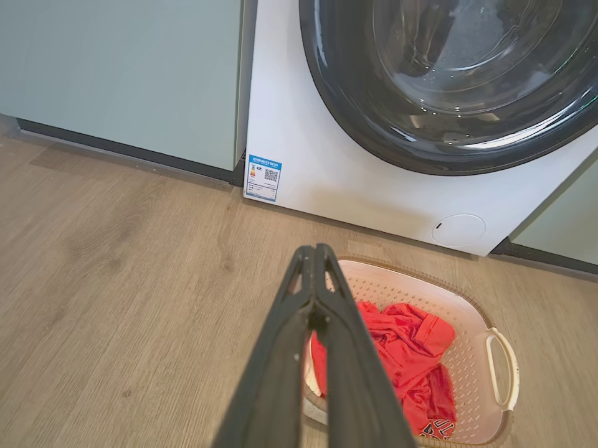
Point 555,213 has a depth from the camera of 0.61 m.
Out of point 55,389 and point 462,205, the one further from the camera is point 462,205.
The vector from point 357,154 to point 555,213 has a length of 0.46 m.
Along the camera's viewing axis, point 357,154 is 0.56 m out.
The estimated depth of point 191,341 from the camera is 0.51 m.
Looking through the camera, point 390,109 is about 0.48 m away.
